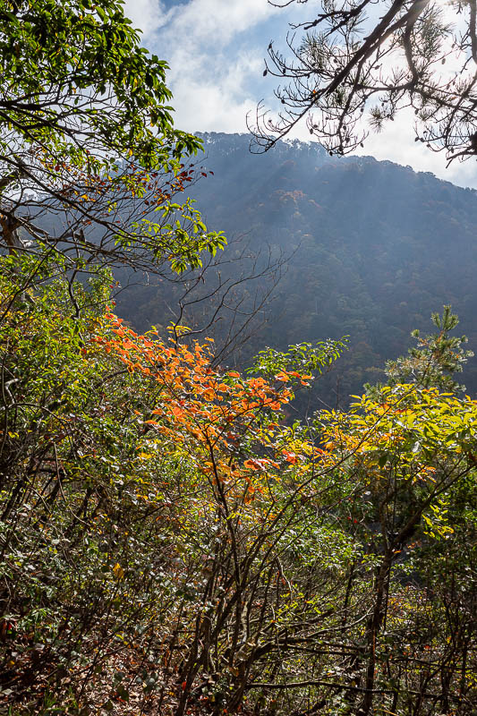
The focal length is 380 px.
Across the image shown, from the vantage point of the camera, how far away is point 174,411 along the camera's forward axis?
9.51ft

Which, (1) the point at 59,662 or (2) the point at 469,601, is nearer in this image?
(1) the point at 59,662

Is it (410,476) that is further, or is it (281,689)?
(281,689)

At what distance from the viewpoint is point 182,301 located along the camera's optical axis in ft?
14.4

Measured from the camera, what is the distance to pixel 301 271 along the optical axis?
59.1 metres

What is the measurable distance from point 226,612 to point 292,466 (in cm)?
112

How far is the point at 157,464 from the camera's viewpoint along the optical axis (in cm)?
343

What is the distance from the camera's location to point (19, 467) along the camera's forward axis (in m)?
3.37

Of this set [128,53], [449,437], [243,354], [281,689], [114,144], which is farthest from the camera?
[243,354]

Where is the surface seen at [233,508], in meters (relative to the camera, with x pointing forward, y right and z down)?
(2.94, -0.04, 1.18)

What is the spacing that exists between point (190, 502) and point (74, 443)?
1.08 meters

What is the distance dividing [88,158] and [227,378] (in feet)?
7.52

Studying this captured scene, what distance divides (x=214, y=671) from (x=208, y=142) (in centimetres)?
8558

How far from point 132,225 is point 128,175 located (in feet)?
1.54

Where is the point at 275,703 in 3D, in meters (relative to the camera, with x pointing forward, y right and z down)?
(3.24, 0.32, 2.98)

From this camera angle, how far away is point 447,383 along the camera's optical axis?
9219 mm

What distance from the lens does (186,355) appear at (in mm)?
3867

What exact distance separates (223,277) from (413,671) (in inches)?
1511

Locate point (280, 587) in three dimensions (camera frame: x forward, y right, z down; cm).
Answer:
(381, 43, 233)

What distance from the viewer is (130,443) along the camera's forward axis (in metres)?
3.38

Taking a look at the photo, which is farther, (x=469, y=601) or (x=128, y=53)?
(x=469, y=601)

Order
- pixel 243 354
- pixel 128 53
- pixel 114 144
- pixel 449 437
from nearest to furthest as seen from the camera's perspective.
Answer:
pixel 449 437 → pixel 128 53 → pixel 114 144 → pixel 243 354

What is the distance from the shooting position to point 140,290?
4362 centimetres
